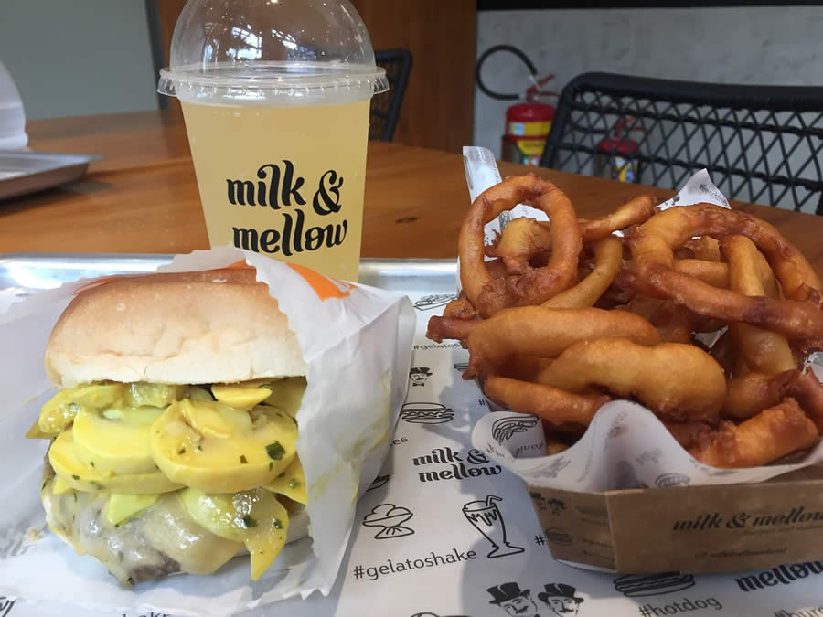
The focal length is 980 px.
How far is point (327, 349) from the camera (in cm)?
36.0
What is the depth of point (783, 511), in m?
0.33
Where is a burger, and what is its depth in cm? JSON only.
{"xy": [173, 424], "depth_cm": 35.8}
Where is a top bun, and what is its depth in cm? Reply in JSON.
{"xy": [174, 332], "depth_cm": 37.2}
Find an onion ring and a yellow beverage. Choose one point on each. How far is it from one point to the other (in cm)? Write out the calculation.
Onion ring: at (547, 334), depth: about 34.3 cm
Yellow beverage: at (283, 180), depth: about 47.6 cm
Offset in the image plane: about 13.1 cm
Depth offset = 47.6 - 34.3 = 13.3 cm
Distance = sqrt(offset in the image plane^2 + depth offset^2) = sqrt(13.1^2 + 13.3^2) = 18.7 cm
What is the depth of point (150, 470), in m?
0.36
